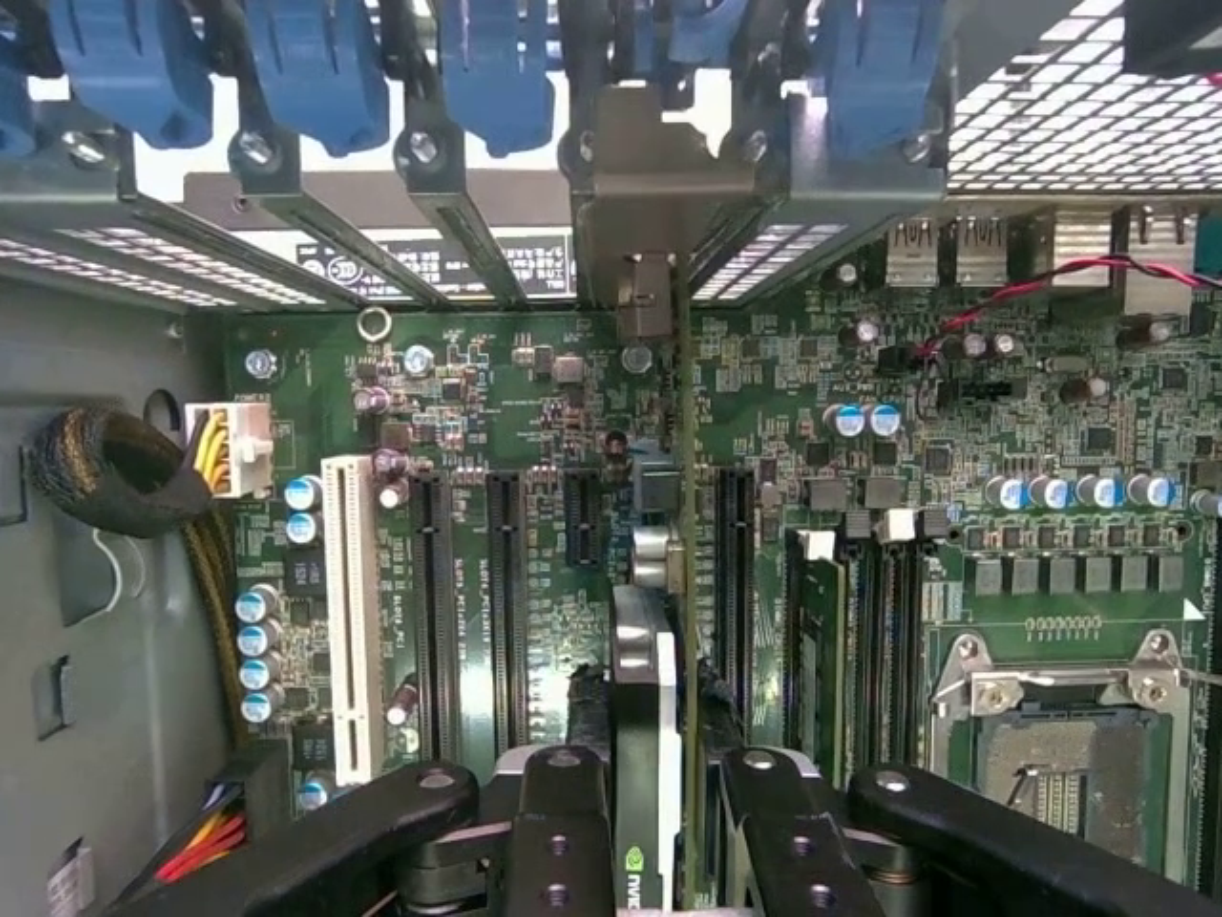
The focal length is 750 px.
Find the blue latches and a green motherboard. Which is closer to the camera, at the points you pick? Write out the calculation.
Blue latches: pixel (495, 67), depth ~ 7.9 cm
Green motherboard: pixel (514, 400), depth ~ 20.3 cm
Depths: 7.9 < 20.3
Answer: blue latches
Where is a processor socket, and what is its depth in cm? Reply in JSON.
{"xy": [1070, 734], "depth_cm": 21.3}
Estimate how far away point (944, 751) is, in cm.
21.3
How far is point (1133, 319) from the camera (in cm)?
20.1
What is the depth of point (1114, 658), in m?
0.213
